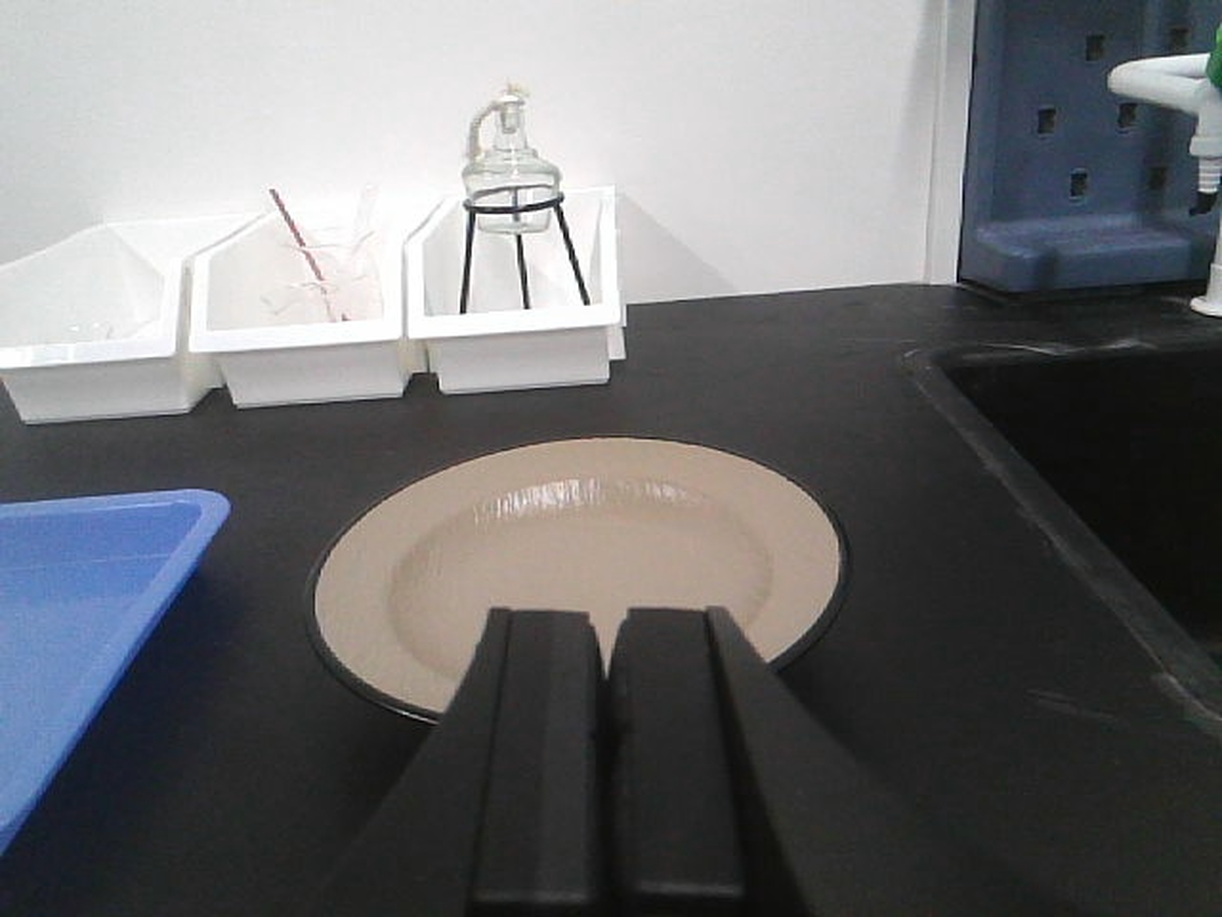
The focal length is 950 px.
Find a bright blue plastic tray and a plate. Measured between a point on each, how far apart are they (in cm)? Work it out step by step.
Bright blue plastic tray: at (96, 568), depth ≈ 51.4 cm
Plate: at (596, 526), depth ≈ 46.7 cm
Offset across the image ≈ 27.0 cm
Depth offset = 51.4 - 46.7 = 4.7 cm
Distance = sqrt(offset across the image^2 + depth offset^2) = sqrt(27.0^2 + 4.7^2) = 27.4 cm
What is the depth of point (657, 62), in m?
0.822
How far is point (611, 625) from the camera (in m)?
0.398
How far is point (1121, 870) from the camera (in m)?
0.303
